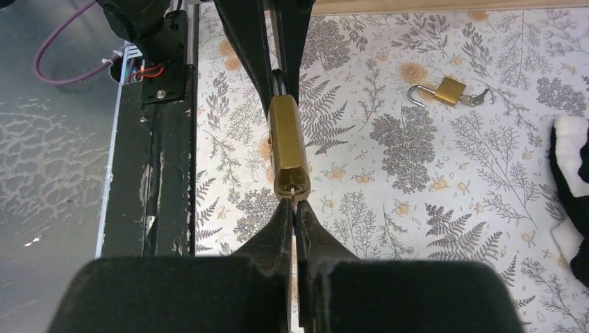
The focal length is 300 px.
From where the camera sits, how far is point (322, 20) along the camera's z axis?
0.51 m

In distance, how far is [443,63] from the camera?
45.0 cm

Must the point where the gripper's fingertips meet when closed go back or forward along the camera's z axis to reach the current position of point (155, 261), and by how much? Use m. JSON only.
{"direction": "back", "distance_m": 0.115}

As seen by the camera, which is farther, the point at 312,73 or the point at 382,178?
the point at 312,73

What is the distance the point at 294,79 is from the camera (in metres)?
0.16

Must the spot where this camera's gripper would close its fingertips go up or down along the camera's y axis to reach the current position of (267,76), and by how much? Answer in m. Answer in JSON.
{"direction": "up", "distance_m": 0.067}

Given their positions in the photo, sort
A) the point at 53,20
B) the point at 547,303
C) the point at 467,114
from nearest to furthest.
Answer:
1. the point at 547,303
2. the point at 467,114
3. the point at 53,20

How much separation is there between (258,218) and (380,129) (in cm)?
20.8

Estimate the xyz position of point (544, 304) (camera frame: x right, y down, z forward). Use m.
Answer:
(0.264, 0.145, 0.318)

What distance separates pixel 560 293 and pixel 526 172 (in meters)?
0.14

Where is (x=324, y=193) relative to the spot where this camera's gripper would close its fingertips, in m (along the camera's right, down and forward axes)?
(0.036, 0.013, 0.243)

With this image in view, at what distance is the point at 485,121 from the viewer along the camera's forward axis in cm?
40.7

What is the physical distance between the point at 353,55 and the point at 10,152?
1.862 ft

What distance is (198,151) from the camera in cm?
43.9

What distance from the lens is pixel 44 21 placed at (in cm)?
59.0

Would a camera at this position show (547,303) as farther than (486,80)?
No

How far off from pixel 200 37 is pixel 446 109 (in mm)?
425

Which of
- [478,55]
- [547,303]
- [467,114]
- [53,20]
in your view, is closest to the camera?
[547,303]

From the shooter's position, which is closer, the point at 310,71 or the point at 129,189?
the point at 129,189

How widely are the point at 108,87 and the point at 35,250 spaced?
27.2 cm

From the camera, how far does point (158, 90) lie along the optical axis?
0.48 m

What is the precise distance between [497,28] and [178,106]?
1.688ft

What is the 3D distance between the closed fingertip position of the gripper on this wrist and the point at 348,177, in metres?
0.26

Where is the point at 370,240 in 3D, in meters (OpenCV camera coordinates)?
(0.089, 0.086, 0.364)

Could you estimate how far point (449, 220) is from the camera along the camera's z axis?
0.36 metres

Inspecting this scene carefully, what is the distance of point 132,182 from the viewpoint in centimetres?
42.6

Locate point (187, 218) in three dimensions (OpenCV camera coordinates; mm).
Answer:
(-146, 65, 400)
